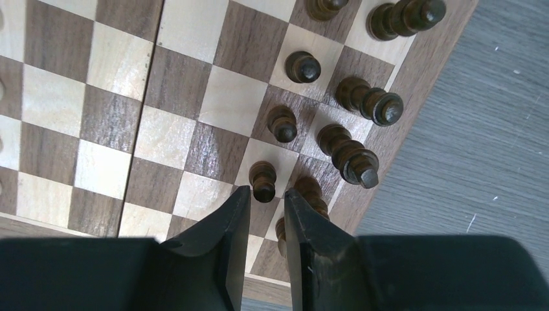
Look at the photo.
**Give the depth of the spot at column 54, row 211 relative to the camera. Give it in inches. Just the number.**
6.6

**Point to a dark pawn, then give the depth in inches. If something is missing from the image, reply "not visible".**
column 263, row 182, 5.7 in

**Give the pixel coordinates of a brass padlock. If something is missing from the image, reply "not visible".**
not visible

